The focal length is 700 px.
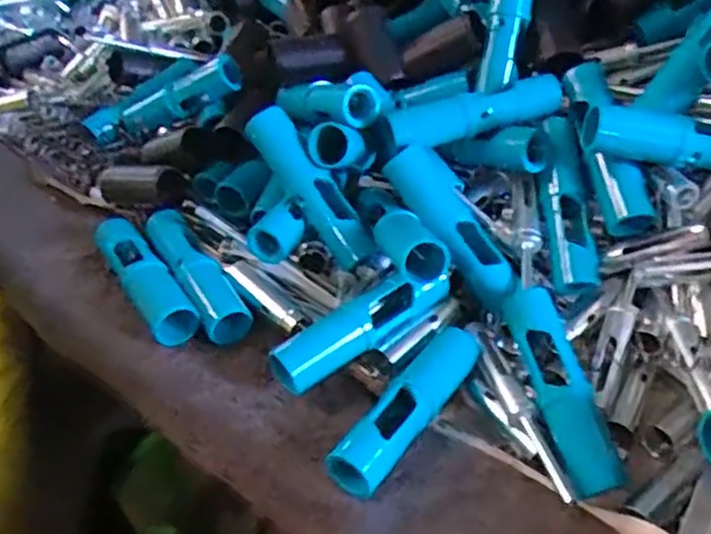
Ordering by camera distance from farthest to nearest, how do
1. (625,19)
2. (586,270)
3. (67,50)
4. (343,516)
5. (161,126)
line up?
(67,50)
(161,126)
(625,19)
(586,270)
(343,516)

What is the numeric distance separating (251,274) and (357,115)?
5.24 inches

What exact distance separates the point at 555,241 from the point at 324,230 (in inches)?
6.02

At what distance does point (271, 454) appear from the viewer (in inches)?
15.53

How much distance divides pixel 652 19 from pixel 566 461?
0.33 m

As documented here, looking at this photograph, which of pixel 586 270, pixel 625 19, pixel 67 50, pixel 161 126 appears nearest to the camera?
pixel 586 270

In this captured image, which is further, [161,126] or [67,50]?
[67,50]

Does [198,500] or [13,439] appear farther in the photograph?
[198,500]

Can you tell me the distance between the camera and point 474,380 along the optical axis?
443 millimetres

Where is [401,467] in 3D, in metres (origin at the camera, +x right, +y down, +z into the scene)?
(0.025, 0.110, 0.384)

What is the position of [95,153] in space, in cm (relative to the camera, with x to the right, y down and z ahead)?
(-22.5, -9.8, 60.6)

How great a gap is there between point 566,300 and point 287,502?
0.23m

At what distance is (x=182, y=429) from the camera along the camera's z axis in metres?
0.43

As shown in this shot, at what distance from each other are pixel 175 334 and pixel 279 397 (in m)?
0.08

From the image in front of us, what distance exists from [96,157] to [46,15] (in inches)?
12.02

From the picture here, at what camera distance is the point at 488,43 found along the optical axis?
0.51 meters

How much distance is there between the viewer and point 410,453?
1.276 feet

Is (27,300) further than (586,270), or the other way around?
(27,300)

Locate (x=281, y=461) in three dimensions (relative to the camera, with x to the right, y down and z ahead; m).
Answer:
(-0.042, 0.109, 0.392)

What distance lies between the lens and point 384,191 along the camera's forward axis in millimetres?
508

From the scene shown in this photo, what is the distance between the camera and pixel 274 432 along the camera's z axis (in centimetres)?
39.4

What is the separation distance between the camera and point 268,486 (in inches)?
15.63

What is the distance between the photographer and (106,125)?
0.63 m
